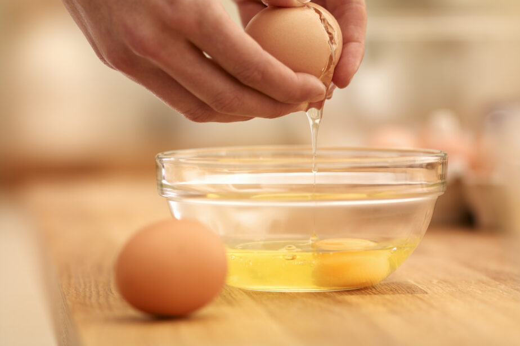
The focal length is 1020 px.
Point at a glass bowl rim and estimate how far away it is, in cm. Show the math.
Pixel: (303, 159)
Edges: (155, 156), (446, 154)
Size in pixels = sqrt((446 - 155)**2 + (156 - 154)**2) = 291 px
True size ~ 15.6 cm
Depth = focal length * true size / size in pixels = 1020 * 15.6 / 291 = 54.7 cm
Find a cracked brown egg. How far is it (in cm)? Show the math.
Pixel: (300, 37)
Edges: (254, 17), (339, 56)
Size in pixels = sqrt((339 - 254)**2 + (56 - 17)**2) = 94 px
True size ~ 4.5 cm
Depth = focal length * true size / size in pixels = 1020 * 4.5 / 94 = 48.8 cm
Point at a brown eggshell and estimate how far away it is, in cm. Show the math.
Pixel: (171, 267)
Edges: (116, 284), (223, 252)
Size in pixels = sqrt((223 - 116)**2 + (284 - 252)**2) = 112 px
True size ~ 4.7 cm
Depth = focal length * true size / size in pixels = 1020 * 4.7 / 112 = 42.8 cm
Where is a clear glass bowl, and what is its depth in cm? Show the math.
Pixel: (306, 210)
Edges: (161, 194), (430, 215)
Size in pixels = sqrt((430 - 161)**2 + (215 - 194)**2) = 270 px
True size ~ 13.0 cm
Depth = focal length * true size / size in pixels = 1020 * 13.0 / 270 = 49.1 cm
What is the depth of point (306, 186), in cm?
49.0
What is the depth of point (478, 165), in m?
0.757
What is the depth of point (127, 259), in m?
0.434
